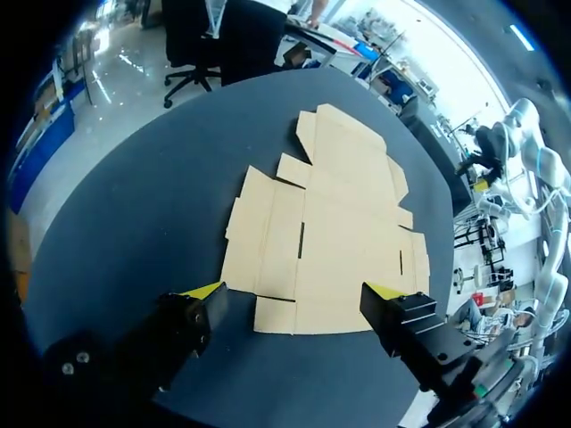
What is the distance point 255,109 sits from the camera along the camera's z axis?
0.272 m

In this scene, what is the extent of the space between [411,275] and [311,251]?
0.717ft

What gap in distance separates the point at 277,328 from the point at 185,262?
0.116m

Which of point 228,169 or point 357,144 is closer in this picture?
point 228,169

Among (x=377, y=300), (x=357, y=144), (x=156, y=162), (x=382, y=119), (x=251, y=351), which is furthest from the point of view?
(x=382, y=119)

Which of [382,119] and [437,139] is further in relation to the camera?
[437,139]

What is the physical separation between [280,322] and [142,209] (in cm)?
19.5

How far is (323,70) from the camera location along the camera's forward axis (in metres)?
0.458

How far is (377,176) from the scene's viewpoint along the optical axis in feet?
1.094

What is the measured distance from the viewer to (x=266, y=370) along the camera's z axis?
0.153 m

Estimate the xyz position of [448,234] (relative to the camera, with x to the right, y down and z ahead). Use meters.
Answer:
(0.474, 0.042, 0.431)

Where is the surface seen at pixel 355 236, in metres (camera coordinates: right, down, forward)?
(0.089, 0.024, 0.259)

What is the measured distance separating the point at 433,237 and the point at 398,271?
19.7 centimetres

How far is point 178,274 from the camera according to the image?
0.513 feet

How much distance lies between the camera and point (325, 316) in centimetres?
20.0

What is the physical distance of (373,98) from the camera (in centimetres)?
53.4

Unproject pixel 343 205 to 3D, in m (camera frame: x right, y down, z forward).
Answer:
(0.073, -0.022, 0.269)

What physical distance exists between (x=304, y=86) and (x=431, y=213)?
458mm

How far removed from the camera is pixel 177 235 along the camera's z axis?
168mm

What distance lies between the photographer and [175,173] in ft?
0.611

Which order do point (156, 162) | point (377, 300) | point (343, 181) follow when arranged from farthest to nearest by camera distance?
point (343, 181)
point (156, 162)
point (377, 300)

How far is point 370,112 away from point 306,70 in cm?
22.5

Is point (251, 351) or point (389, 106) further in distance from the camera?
point (389, 106)
